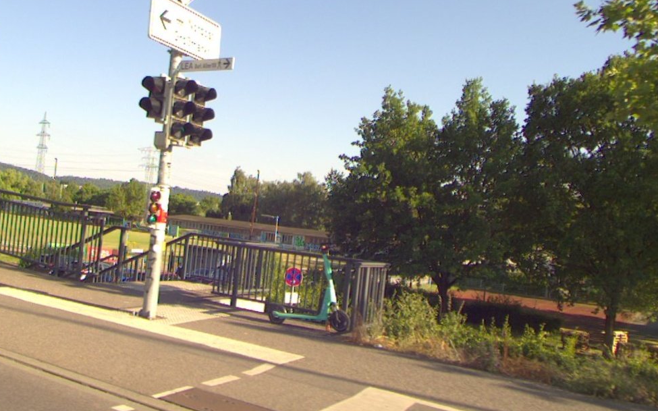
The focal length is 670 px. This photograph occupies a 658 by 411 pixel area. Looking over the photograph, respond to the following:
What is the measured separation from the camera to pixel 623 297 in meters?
35.4

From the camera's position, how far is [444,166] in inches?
1409

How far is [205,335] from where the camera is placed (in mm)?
8206

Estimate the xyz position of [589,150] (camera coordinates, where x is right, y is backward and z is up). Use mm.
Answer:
(12760, -35246, 2577)

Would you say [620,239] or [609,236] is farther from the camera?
[609,236]

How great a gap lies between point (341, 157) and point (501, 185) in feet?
28.8

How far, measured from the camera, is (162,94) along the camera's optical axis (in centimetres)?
870

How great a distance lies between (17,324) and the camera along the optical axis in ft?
24.2

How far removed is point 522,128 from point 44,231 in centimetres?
2940

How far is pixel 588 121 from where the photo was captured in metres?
32.6

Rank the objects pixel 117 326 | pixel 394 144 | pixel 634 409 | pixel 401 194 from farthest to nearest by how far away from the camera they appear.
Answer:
pixel 394 144 > pixel 401 194 > pixel 117 326 > pixel 634 409

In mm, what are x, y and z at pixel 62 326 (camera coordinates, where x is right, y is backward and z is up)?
(-3201, -7614, -1392)

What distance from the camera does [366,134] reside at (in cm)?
3983

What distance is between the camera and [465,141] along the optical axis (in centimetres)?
3450

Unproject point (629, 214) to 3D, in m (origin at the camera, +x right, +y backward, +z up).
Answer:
(13.34, -32.03, -0.41)

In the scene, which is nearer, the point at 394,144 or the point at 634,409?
the point at 634,409

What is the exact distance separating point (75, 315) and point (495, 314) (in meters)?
37.9

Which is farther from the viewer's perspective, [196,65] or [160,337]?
[196,65]

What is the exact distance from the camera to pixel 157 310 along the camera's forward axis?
9.53 meters

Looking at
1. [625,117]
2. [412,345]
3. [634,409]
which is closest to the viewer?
[634,409]

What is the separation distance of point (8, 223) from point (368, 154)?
82.4ft

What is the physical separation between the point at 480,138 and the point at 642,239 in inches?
388

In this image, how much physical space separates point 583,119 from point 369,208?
11.0m
